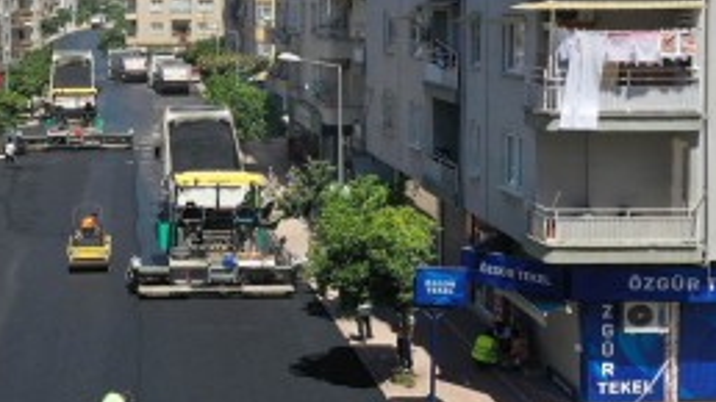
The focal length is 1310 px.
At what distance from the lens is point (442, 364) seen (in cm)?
3613

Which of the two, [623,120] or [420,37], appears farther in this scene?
[420,37]

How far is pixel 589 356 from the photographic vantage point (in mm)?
31929

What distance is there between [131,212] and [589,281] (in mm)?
31357

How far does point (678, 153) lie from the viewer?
31.3 metres

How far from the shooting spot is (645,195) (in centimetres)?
3174

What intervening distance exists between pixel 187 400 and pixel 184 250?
12413mm

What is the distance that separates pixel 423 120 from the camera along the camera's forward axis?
43491 millimetres

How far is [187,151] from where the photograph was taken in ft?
161

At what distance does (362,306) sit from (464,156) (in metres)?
6.06

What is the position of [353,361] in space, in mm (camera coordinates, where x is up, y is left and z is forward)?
(-4293, 168, 36074)

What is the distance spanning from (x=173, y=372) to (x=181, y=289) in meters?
8.30

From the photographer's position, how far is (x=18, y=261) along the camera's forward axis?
4780 cm

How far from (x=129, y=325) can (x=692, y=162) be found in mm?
17063

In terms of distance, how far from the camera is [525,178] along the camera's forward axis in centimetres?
3230

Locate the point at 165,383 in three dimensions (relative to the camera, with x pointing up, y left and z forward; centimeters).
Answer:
(-463, 488, 3333)

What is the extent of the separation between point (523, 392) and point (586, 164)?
608 centimetres

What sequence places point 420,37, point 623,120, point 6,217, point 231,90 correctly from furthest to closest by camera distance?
point 231,90 > point 6,217 > point 420,37 > point 623,120

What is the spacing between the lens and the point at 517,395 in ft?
110

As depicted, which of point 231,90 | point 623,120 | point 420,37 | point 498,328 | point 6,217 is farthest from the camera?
point 231,90

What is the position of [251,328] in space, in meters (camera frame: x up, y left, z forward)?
(-3.76, 3.18, 39.17)

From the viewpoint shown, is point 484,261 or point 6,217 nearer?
point 484,261

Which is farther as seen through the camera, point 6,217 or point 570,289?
point 6,217
